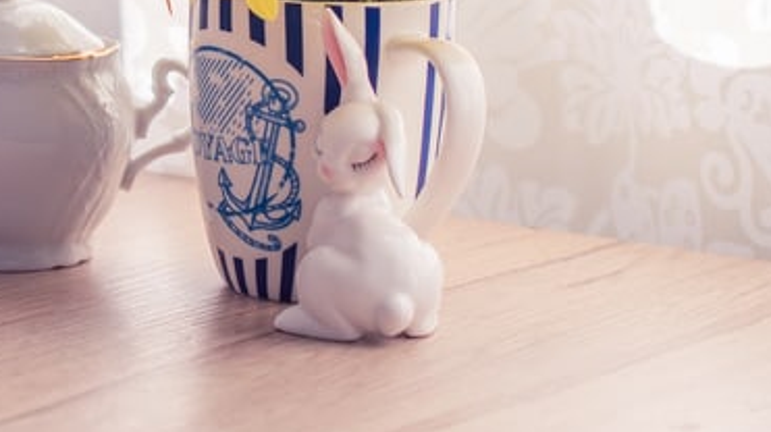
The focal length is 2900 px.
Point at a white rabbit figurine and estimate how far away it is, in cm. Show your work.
Position in the image: (362, 208)
Opposite edges: (350, 337), (412, 38)
Span in the image = sqrt((412 - 350)^2 + (337 - 38)^2) = 305 px
Actual span: about 11.3 cm
Depth = focal length * actual span / span in the image = 2900 * 11.3 / 305 = 107.4 cm
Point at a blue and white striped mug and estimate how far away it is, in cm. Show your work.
Position in the image: (287, 117)
Opposite edges: (200, 196), (449, 21)
Span in the image = sqrt((449 - 200)^2 + (196 - 21)^2) = 304 px
Actual span: about 11.7 cm
Depth = focal length * actual span / span in the image = 2900 * 11.7 / 304 = 111.6 cm
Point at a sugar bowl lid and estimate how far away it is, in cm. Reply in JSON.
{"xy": [5, 13], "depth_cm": 120.1}
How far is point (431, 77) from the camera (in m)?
1.111
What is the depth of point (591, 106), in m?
1.277
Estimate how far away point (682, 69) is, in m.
1.245
